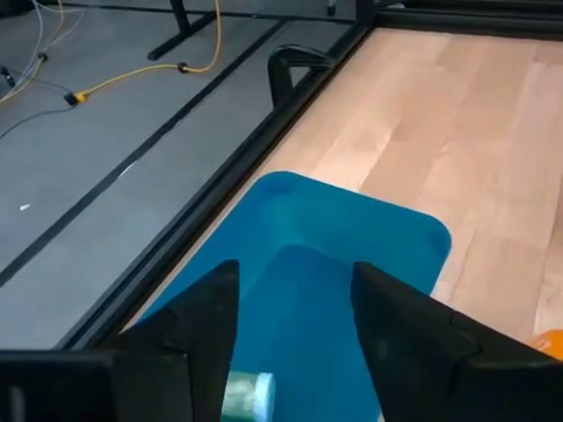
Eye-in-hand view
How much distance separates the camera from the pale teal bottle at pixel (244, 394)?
~8 in.
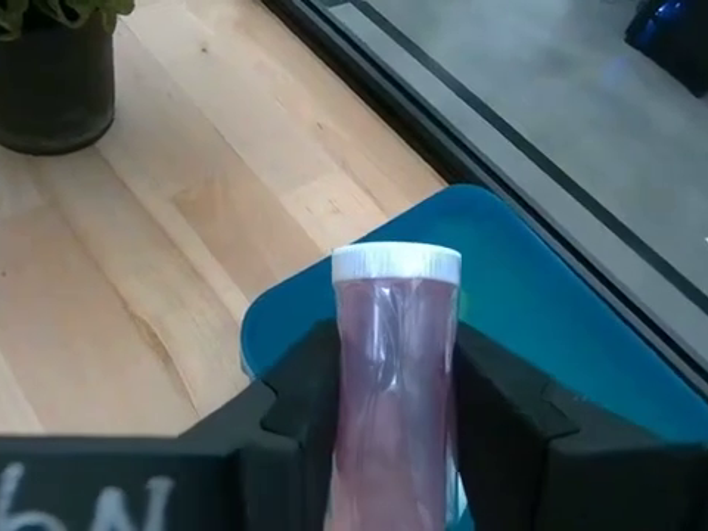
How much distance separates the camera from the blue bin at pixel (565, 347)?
~8 in.
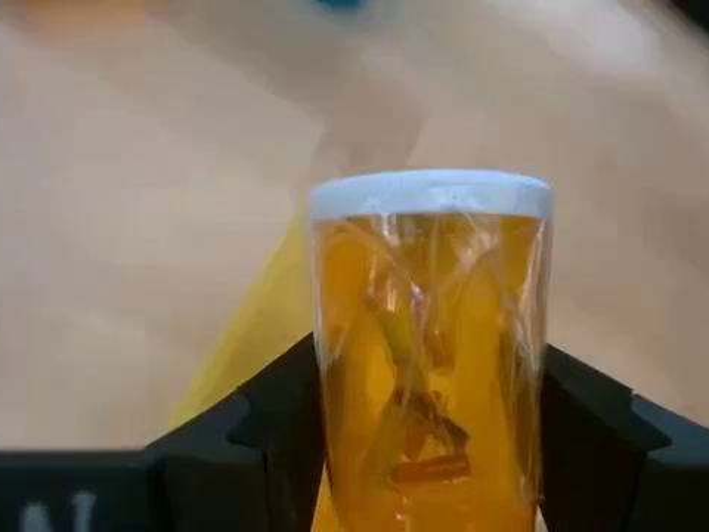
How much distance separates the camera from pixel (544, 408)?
~3 in.
